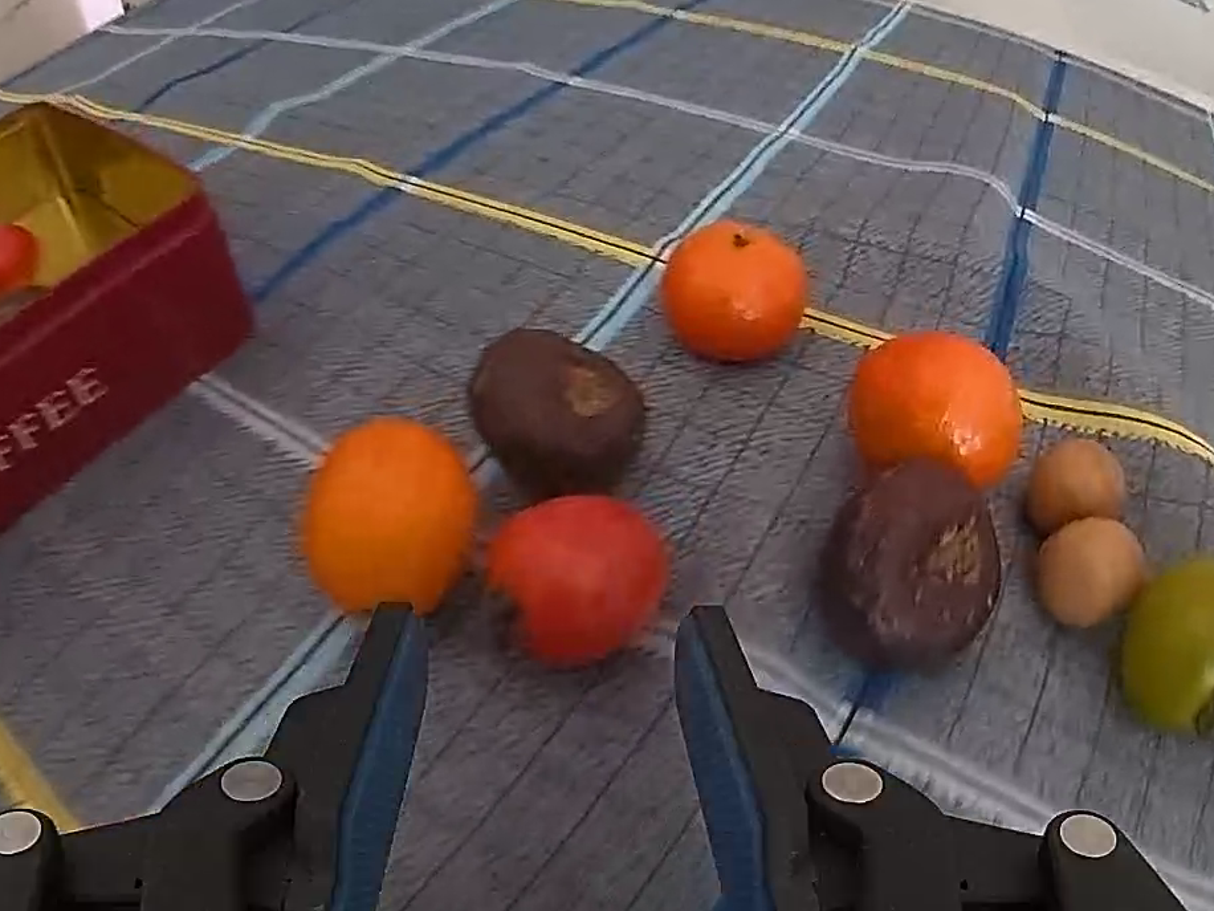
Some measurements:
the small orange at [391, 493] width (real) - 3 centimetres
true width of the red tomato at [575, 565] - 3 centimetres
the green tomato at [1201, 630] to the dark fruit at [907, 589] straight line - 6 centimetres
